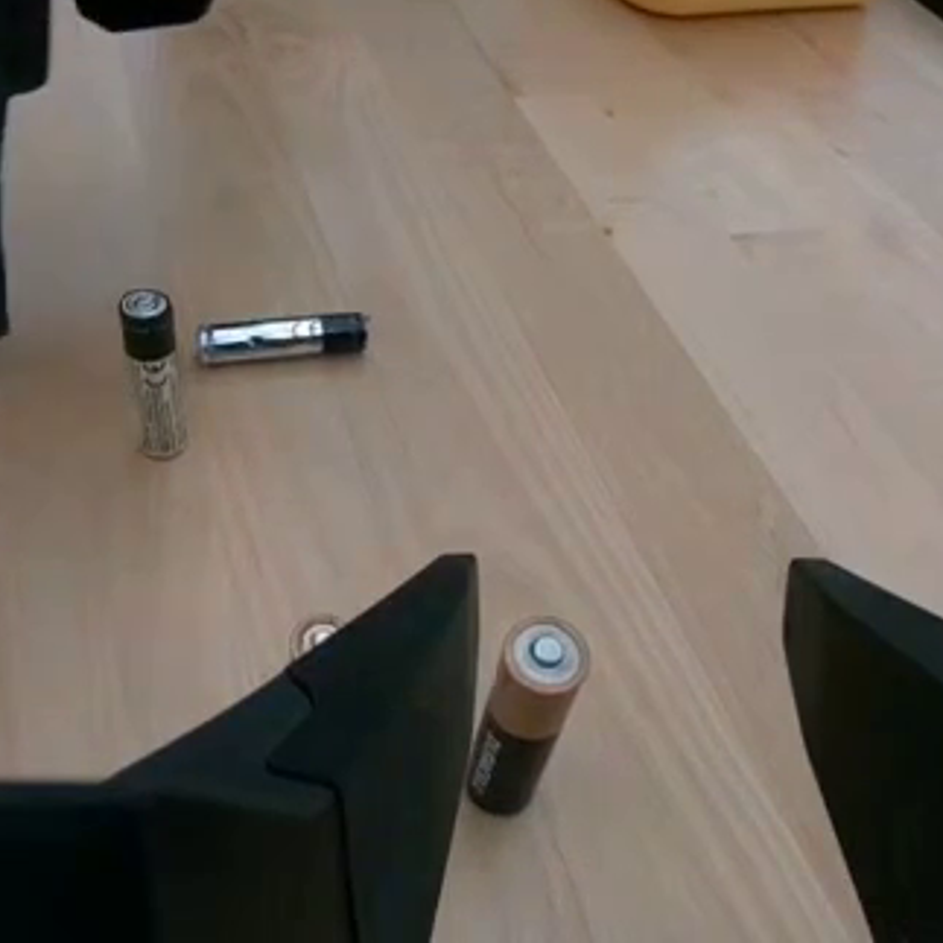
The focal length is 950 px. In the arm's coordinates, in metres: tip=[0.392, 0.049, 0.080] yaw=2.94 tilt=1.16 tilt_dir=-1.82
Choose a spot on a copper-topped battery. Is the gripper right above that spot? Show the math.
Copper-topped battery: pixel (521, 716)
Where the gripper would land: (543, 879)
Offset right in the picture ~ -0.008 m
Offset up in the picture ~ 0.012 m
Picture right, in the arm's axes = (cos(yaw), sin(yaw)) = (cos(2.94), sin(2.94)) = (-0.980, 0.200)
Picture up, in the arm's axes = (-sin(yaw), cos(yaw)) = (-0.200, -0.980)
Move = offset right * picture right + offset up * picture up = -0.008 * (-0.980, 0.200) + 0.012 * (-0.200, -0.980) = (0.005, -0.013) m
New position = tip + move = (0.392, 0.049) + (0.005, -0.013) = (0.397, 0.036) m
Length of the move = sqrt(0.005**2 + (-0.013)**2) = 0.014 m
Lined up (within 0.02 m)? 0.014 < 0.02, so yes
